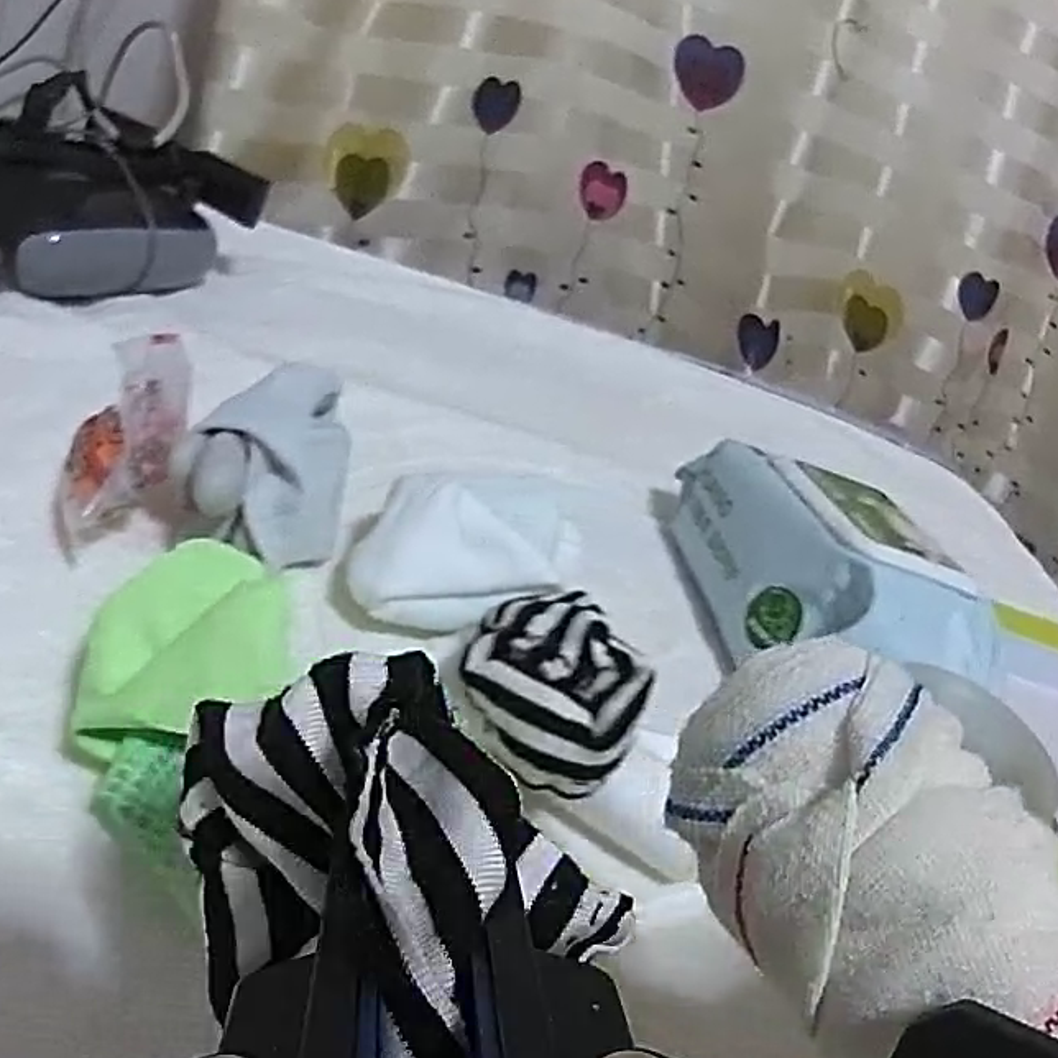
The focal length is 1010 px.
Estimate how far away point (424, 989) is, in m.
0.097
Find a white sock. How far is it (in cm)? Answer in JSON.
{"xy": [460, 552], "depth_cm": 30.3}
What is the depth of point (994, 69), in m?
0.666
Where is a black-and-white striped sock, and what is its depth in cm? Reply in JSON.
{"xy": [363, 815], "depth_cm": 11.2}
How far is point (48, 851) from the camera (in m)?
0.214
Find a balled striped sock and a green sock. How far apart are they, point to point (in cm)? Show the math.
Balled striped sock: pixel (559, 685), depth ≈ 24.5 cm
Green sock: pixel (176, 651), depth ≈ 23.8 cm
Difference in the image plane ≈ 9.3 cm
Depth difference = 24.5 - 23.8 = 0.7 cm
Total distance = sqrt(difference in the image plane^2 + depth difference^2) = sqrt(9.3^2 + 0.7^2) = 9.3 cm
